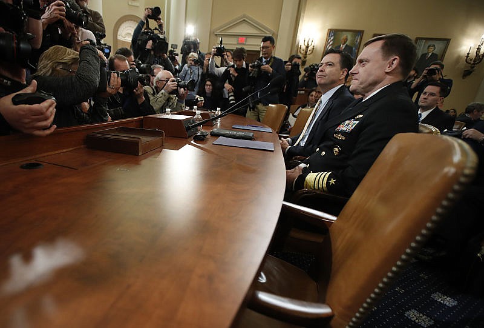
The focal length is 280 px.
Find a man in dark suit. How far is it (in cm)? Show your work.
Pixel: (363, 119)
Endpoints: (321, 189), (411, 39)
Apparent size = √((411 - 321)² + (189 - 39)²) = 175 px
True size ≈ 87.8 cm
Distance = focal length × true size / apparent size = 280 × 87.8 / 175 = 140.5 cm
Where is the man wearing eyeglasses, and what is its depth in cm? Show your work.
Pixel: (264, 79)
Endpoints: (258, 120), (272, 37)
Apparent size = √((272 - 258)² + (120 - 37)²) = 84 px
True size ≈ 101.3 cm
Distance = focal length × true size / apparent size = 280 × 101.3 / 84 = 337.7 cm
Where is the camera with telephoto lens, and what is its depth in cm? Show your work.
Pixel: (130, 78)
Endpoints: (107, 73), (150, 81)
Apparent size = √((150 - 107)² + (81 - 73)²) = 44 px
True size ≈ 25.6 cm
Distance = focal length × true size / apparent size = 280 × 25.6 / 44 = 162.9 cm
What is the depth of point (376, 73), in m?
1.46
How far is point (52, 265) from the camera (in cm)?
66.5
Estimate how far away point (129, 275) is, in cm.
66.2
